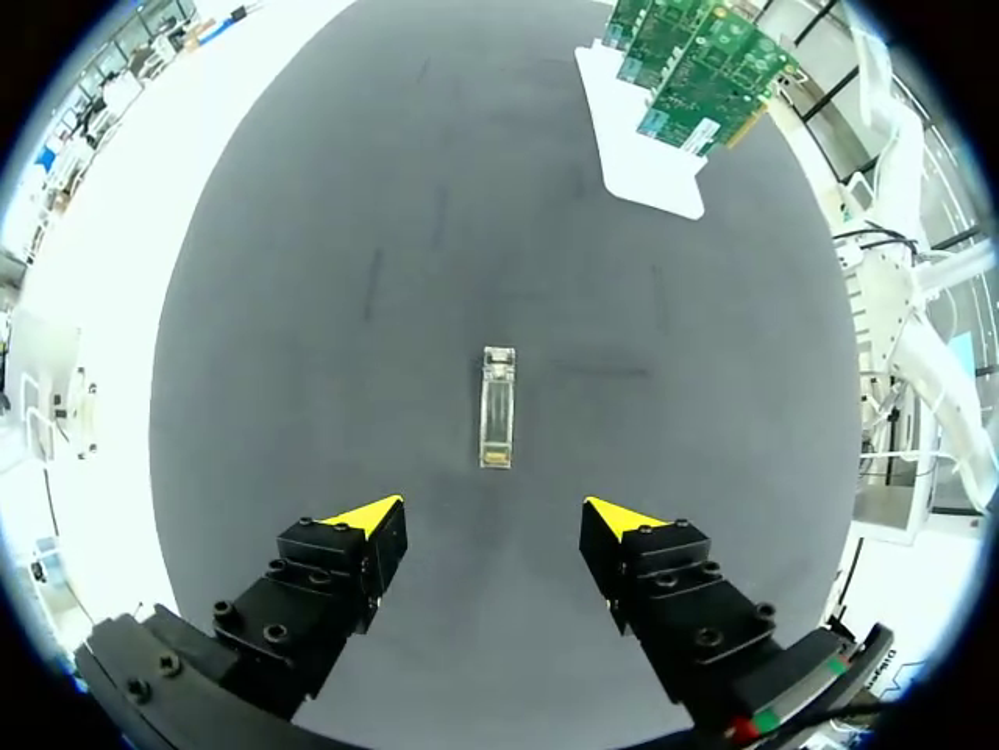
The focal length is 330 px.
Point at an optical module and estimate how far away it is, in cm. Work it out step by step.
Location: (495, 408)
Endpoints: (494, 467), (500, 347)
Size in the image = sqrt((500 - 494)^2 + (467 - 347)^2) = 120 px
Actual size ≈ 5.8 cm
Distance = focal length * actual size / size in the image = 330 * 5.8 / 120 = 15.9 cm
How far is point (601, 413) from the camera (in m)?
0.165
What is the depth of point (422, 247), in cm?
16.5
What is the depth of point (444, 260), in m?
0.166
